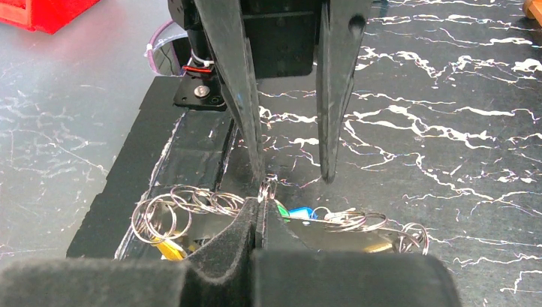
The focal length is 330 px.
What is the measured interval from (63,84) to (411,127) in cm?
46.5

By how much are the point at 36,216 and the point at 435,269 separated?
399mm

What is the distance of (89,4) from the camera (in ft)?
1.914

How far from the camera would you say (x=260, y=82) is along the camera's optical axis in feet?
1.415

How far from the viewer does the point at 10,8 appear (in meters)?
0.518

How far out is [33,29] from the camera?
0.518 meters

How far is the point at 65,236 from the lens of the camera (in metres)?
0.316

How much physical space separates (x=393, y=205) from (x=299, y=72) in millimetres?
173

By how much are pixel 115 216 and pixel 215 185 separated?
104 mm

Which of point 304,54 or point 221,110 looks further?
point 221,110

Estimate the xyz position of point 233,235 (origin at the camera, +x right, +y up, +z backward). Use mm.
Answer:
(-11, -25, -97)

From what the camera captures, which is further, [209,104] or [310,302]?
[209,104]

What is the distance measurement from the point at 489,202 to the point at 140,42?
0.508 m

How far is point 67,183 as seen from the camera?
1.165ft

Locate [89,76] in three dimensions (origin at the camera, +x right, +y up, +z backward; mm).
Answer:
(-258, 110, -469)

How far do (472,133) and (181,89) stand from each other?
1.154 feet

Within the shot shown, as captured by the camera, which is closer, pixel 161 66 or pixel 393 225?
pixel 393 225

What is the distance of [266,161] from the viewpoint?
0.353 metres

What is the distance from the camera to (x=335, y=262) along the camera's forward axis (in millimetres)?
33

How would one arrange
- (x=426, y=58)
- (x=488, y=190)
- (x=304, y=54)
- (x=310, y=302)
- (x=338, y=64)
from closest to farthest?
(x=310, y=302) < (x=338, y=64) < (x=304, y=54) < (x=488, y=190) < (x=426, y=58)

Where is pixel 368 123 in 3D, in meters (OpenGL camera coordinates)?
(0.113, 0.034, -0.374)

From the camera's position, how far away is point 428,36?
465 mm

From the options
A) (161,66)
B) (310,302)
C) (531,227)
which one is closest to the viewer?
(310,302)
